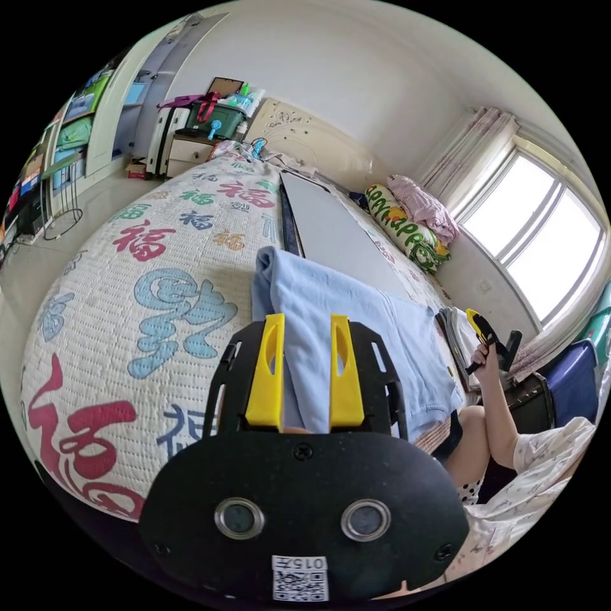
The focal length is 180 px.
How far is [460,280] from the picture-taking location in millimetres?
1993

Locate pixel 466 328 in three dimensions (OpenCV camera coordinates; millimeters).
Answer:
(1165, 121, 1007)

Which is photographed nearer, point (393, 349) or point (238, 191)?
point (393, 349)

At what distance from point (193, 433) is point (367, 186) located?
150.33 inches

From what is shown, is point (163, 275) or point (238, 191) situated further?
point (238, 191)

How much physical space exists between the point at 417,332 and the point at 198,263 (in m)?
0.858

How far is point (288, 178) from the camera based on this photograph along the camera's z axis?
1505mm

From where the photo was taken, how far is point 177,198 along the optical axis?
0.547 metres

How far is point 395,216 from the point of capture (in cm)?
206.0

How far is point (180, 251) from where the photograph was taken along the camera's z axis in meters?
0.413

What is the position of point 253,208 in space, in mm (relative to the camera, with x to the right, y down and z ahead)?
(-258, -496, 760)

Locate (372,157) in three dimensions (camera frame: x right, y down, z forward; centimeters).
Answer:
(116.9, -275.4, 237.8)

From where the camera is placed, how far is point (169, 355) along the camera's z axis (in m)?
0.262

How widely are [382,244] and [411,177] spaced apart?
2.624 meters

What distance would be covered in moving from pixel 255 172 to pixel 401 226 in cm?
181.4

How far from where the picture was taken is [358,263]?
0.824 metres

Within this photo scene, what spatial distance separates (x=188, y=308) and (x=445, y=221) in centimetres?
277.5

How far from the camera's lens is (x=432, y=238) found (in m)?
1.876

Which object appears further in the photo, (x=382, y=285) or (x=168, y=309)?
(x=382, y=285)

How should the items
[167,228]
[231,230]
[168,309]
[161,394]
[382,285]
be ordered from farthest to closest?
[382,285], [231,230], [167,228], [168,309], [161,394]

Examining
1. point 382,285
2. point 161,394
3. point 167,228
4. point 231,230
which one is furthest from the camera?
point 382,285

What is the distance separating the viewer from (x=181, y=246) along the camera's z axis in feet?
1.391

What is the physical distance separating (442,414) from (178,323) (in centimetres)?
79.3
